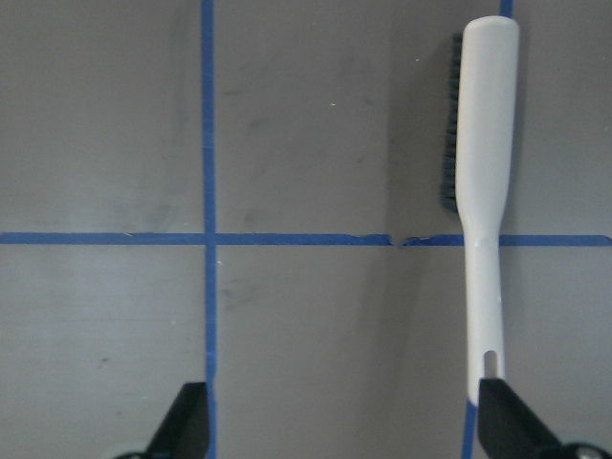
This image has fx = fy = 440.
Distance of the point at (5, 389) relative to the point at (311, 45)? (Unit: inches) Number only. 14.9
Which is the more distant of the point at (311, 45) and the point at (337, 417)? point at (337, 417)
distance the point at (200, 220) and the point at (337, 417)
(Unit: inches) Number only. 8.1
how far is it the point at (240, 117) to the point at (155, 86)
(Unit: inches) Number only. 2.7
